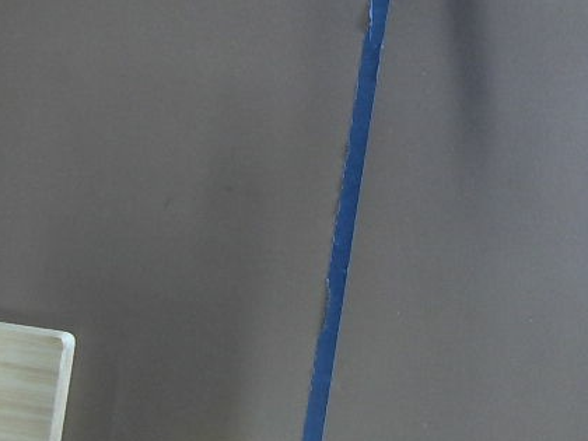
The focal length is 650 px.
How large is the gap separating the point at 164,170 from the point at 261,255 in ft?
0.225

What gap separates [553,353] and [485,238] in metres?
0.070

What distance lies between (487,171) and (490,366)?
10.2 centimetres

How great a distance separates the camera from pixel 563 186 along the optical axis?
340 millimetres

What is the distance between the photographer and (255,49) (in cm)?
34.7

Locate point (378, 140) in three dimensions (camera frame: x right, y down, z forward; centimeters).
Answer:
(4.5, -4.2, 34.3)

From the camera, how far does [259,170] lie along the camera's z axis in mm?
344

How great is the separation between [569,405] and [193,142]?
241 mm

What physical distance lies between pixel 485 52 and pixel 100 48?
8.10 inches

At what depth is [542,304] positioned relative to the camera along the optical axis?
1.108 feet

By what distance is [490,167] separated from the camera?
1.119ft

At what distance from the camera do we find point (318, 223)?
342 mm

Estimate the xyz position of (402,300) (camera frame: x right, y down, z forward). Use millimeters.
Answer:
(57, 42, 340)

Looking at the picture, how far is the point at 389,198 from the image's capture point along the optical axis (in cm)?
34.2

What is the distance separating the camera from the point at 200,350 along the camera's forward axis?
341 millimetres

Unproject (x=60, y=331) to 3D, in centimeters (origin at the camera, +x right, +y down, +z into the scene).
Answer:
(-12.2, 5.8, 34.3)

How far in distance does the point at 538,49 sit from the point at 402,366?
183 millimetres

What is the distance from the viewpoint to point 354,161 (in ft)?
1.125
